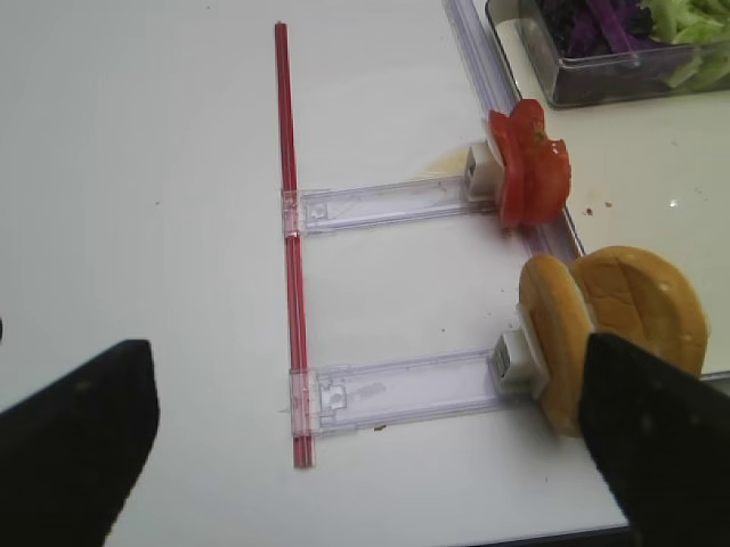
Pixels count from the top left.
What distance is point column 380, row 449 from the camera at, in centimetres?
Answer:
31.7 cm.
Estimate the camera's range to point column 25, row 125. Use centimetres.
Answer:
47.5 cm.
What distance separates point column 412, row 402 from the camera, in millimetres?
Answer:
329 mm.
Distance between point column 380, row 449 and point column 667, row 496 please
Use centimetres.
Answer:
25.3 cm.
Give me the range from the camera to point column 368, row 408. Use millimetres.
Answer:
329 mm.
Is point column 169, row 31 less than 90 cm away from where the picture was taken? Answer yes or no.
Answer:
Yes.
